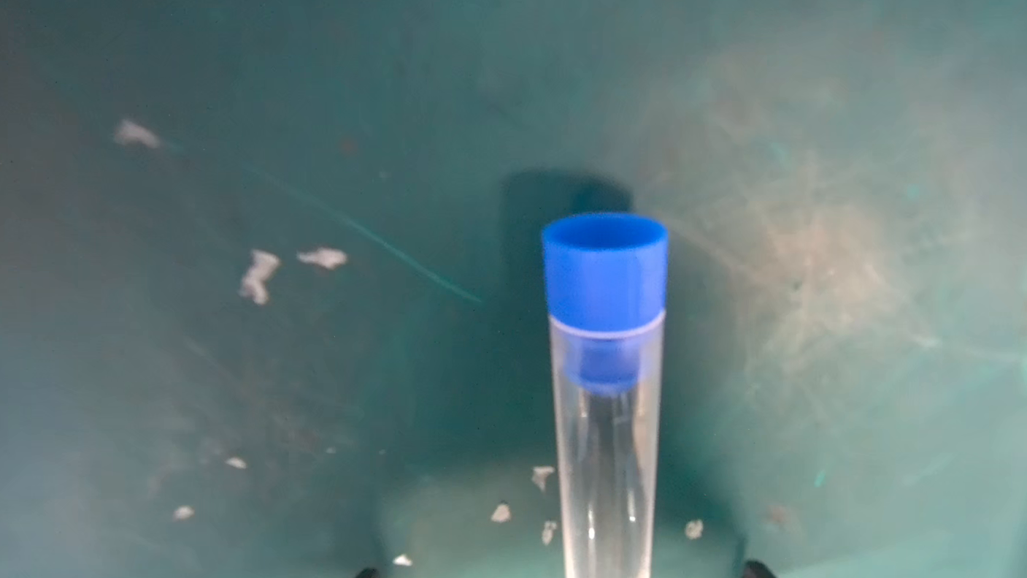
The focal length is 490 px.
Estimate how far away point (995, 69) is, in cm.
6.1
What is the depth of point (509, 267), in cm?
7.2
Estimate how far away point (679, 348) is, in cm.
7.8
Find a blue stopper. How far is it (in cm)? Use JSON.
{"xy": [604, 251], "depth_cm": 5.9}
